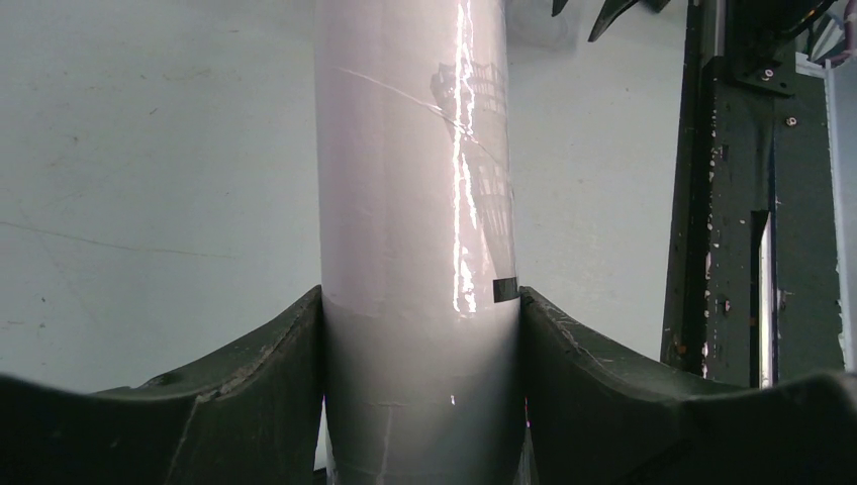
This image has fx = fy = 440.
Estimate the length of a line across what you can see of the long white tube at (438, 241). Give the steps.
True size ≈ 5.2 cm
Edges: (322, 245), (512, 239)
Apparent size = sqrt((512 - 322)^2 + (245 - 239)^2) = 190 px
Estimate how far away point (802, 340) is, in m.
0.357
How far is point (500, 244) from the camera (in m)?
0.117
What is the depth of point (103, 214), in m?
0.335
